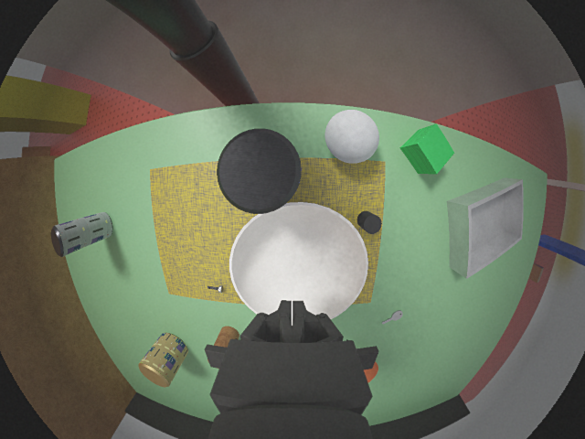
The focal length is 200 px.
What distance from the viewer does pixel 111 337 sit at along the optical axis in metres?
0.366

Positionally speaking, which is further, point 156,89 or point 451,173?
point 156,89

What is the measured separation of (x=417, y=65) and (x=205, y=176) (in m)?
0.688

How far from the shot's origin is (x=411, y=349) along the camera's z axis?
0.329m

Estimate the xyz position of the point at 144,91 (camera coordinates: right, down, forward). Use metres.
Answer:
(-0.621, -0.537, 0.554)

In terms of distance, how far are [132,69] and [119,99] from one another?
3.483 ft

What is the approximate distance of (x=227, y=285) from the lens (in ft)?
0.976

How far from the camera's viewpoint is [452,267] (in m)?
0.273

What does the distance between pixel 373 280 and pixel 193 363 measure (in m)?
0.450

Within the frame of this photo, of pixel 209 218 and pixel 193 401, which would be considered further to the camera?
pixel 193 401

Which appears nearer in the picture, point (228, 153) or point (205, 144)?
point (228, 153)

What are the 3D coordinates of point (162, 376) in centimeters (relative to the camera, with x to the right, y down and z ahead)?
(-24.0, 28.8, 23.0)

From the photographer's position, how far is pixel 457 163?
0.810 ft

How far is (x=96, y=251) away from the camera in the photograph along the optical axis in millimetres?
299

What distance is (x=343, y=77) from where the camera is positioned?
0.597m

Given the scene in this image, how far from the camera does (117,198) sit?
0.273m
